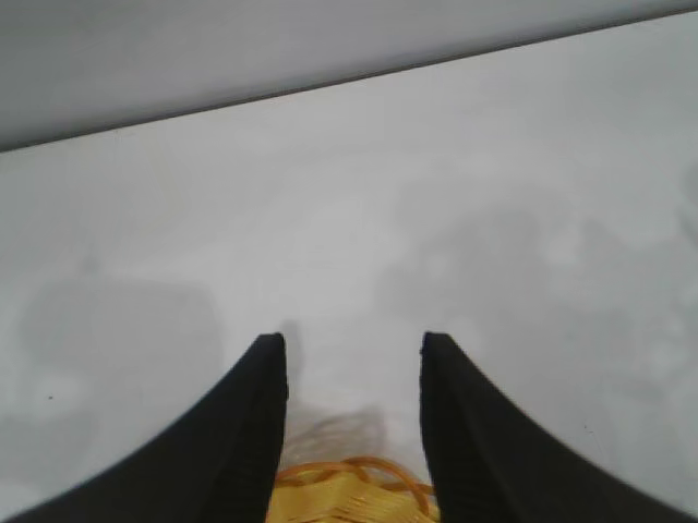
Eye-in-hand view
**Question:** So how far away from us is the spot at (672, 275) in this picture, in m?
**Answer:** 0.34

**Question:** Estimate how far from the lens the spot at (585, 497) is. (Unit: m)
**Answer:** 0.07

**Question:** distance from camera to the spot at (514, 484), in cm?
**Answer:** 7

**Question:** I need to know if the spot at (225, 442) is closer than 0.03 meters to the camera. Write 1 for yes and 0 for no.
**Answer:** 0

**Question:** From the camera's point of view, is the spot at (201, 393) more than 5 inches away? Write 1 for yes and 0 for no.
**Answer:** 1

